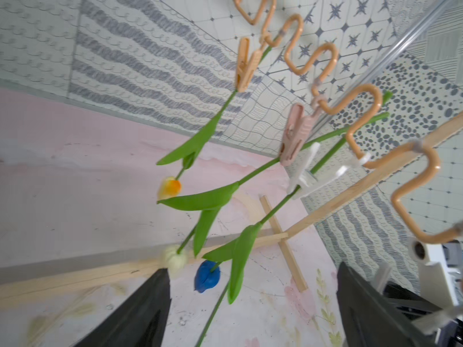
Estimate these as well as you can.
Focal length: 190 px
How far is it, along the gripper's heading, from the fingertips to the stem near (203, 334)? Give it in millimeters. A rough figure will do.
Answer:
113 mm
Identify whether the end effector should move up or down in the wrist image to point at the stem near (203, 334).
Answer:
Down
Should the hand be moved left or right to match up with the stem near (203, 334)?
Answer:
Left
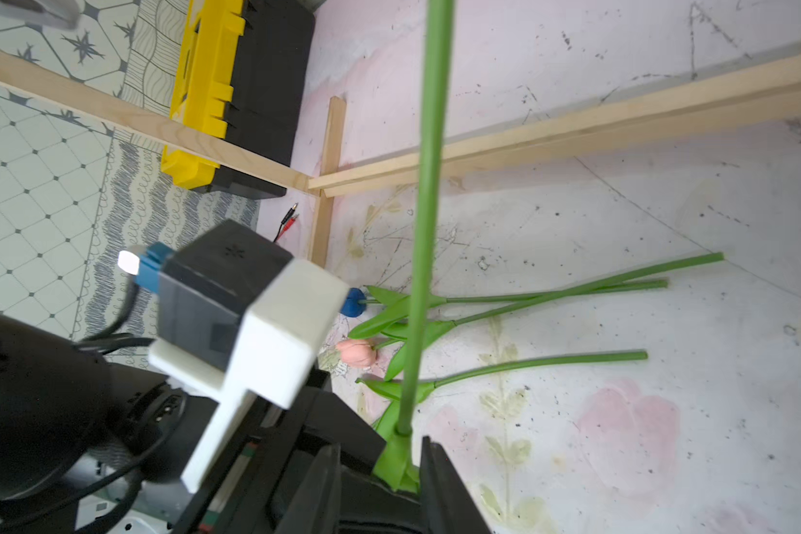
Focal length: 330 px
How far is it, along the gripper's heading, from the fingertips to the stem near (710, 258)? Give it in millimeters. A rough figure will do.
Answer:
116 mm
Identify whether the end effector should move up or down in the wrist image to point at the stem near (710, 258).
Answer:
Up
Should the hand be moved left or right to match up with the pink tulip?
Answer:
Left
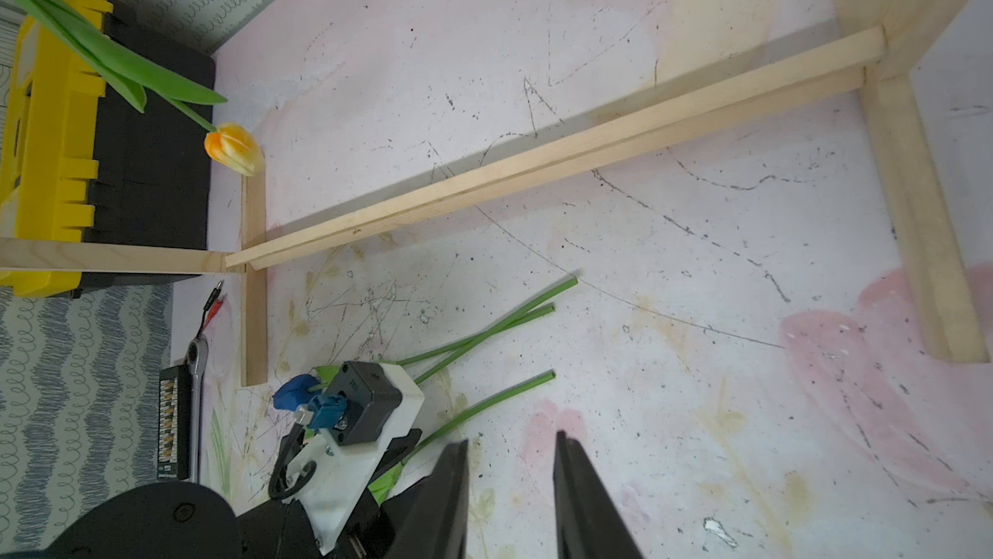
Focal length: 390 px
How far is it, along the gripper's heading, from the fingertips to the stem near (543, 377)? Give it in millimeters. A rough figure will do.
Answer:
151 mm
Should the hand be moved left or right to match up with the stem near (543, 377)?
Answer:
Right
